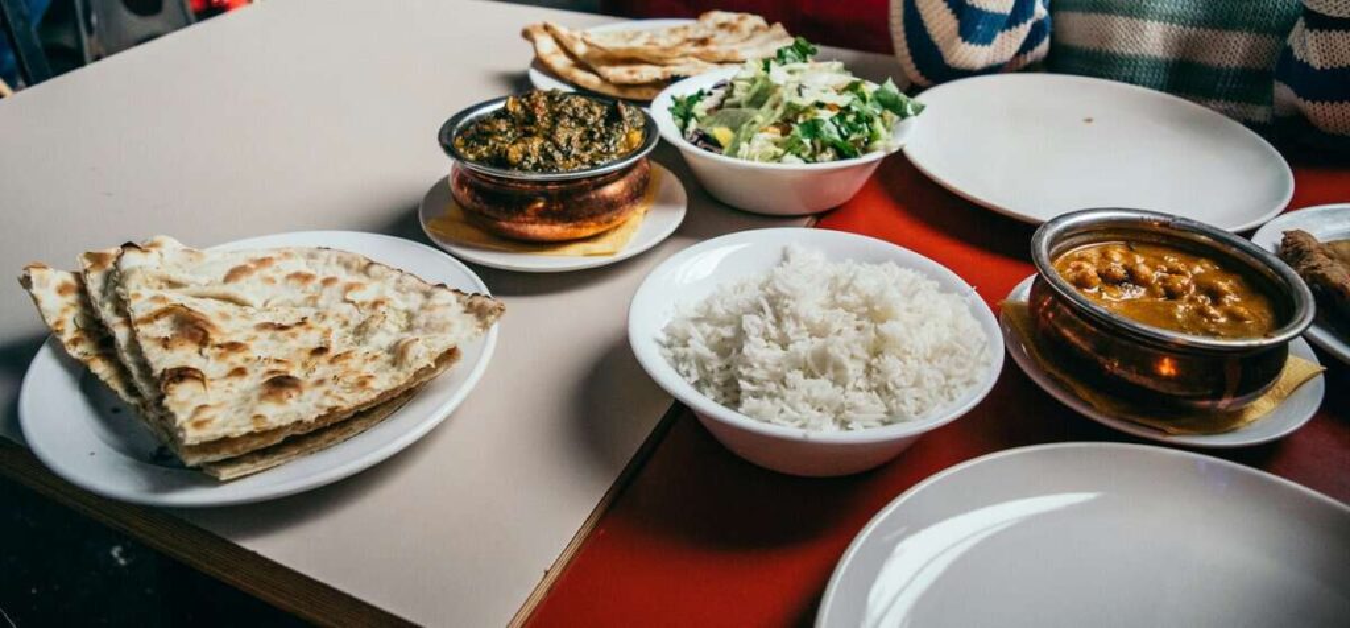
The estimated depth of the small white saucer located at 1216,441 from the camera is 47.2 centimetres.
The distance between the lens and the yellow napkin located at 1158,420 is 48.2 centimetres.
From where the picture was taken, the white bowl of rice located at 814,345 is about 48.3 centimetres away.
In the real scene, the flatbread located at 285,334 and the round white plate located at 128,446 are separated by 8.8 centimetres, point to point.
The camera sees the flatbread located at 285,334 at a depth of 50.4 centimetres.
